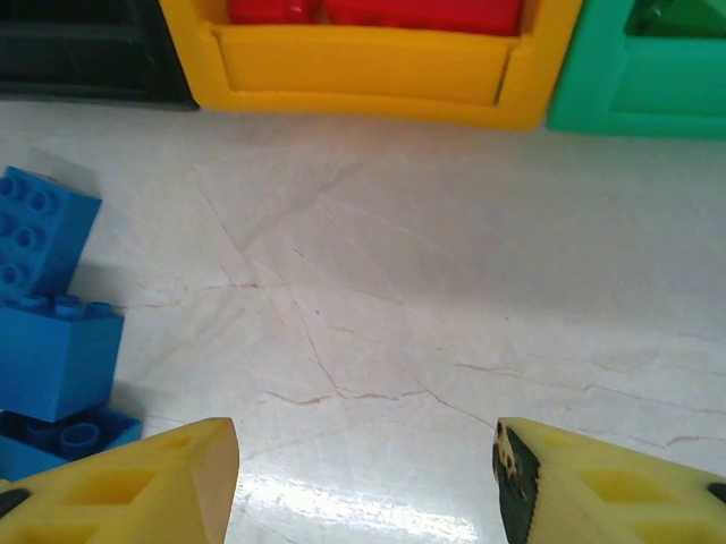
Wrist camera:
<question>Cropping in from just one edge, from which edge, bottom or top, would the hollow blue brick @ (x=31, y=450) survive longer than the tall blue brick @ (x=47, y=220)?
a: top b: bottom</question>
<answer>a</answer>
<question>Turned upside down by a half turn, would the image show the hollow blue brick @ (x=31, y=450) in its right half?
a: yes b: no</question>
<answer>a</answer>
